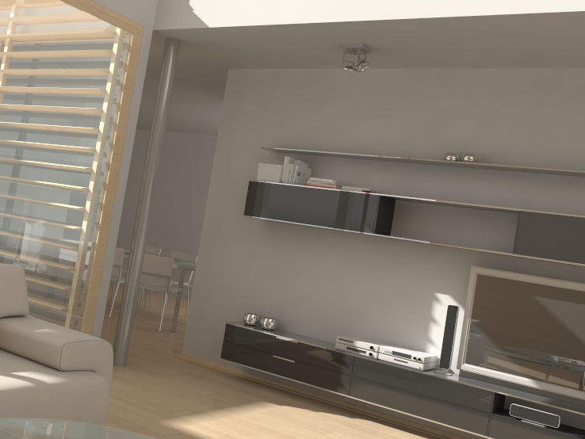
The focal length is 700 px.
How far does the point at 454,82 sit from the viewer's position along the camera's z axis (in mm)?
5361

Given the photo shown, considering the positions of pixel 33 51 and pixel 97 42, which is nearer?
pixel 33 51

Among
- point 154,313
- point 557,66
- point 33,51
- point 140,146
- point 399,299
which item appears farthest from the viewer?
point 140,146

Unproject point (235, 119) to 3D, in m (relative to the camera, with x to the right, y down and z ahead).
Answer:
(-0.53, -0.92, 6.40)

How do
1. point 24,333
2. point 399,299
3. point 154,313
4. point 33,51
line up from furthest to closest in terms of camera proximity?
point 154,313 > point 399,299 > point 33,51 > point 24,333

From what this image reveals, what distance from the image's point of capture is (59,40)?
4786mm

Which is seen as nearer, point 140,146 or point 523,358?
point 523,358

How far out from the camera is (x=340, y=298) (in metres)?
5.66

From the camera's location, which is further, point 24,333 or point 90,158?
point 90,158

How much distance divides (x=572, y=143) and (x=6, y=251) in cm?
390

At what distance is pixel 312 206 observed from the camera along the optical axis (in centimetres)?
554

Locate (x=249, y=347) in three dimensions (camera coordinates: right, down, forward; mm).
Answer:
(-351, 1032, 5702)

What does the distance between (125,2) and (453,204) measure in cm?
288

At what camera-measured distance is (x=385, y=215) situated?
5376 mm

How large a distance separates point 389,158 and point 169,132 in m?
7.17

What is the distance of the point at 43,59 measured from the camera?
15.4 ft

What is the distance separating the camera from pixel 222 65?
6399mm

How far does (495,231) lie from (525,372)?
98 cm

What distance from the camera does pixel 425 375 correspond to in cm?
494

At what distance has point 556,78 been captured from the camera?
196 inches

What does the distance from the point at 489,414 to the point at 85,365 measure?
105 inches

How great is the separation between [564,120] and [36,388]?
3813 mm

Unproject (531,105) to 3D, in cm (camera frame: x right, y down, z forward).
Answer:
(169, -81, 505)
